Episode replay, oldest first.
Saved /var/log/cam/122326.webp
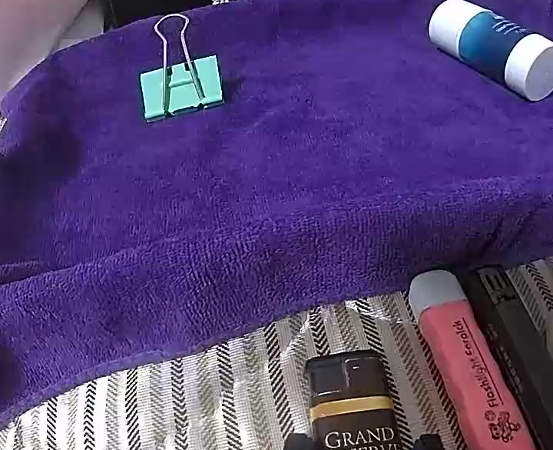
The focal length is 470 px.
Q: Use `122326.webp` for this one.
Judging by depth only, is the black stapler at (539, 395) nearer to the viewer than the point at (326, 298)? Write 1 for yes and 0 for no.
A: 1
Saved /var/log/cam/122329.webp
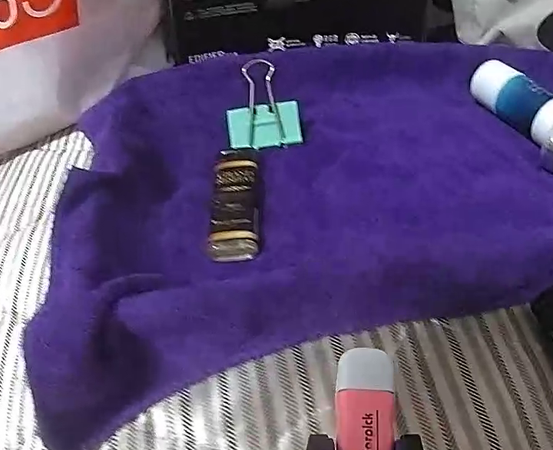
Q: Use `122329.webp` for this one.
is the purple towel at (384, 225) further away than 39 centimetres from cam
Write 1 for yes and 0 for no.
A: 0
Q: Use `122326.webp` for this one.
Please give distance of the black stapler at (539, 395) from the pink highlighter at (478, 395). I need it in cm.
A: 1.7
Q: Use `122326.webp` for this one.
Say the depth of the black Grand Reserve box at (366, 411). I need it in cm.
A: 11.3
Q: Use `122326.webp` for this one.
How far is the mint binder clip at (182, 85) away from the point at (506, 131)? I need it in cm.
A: 16.1
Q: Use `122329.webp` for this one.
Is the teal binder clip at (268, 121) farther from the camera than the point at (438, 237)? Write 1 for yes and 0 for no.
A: 1
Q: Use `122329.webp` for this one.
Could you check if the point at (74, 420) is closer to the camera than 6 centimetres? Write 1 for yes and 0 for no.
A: 0
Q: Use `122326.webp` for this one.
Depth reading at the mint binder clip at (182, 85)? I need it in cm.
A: 23.7
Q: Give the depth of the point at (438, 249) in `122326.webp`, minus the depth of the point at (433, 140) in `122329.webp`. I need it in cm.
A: -14.4
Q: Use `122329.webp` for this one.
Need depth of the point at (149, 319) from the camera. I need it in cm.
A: 16.0
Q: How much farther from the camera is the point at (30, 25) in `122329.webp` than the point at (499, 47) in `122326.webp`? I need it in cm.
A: 4.3
